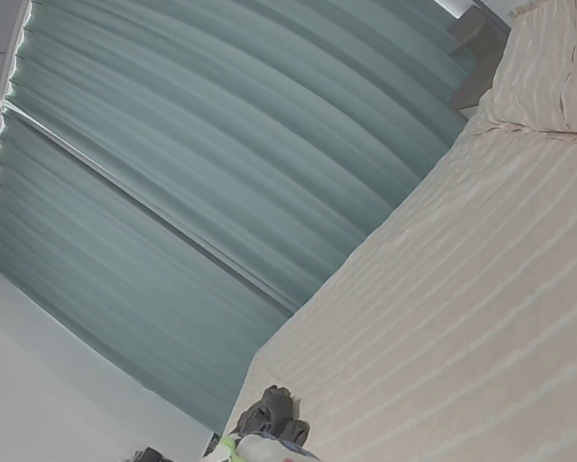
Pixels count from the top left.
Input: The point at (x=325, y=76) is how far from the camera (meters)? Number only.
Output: 1.55
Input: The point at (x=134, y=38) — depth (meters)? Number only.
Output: 1.57
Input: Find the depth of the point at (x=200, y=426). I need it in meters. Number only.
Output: 2.48
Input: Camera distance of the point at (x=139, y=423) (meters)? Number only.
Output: 2.16
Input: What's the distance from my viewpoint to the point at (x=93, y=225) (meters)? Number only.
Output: 2.00
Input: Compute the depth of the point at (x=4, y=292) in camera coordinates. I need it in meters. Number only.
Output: 2.22
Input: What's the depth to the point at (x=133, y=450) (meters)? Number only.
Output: 2.12
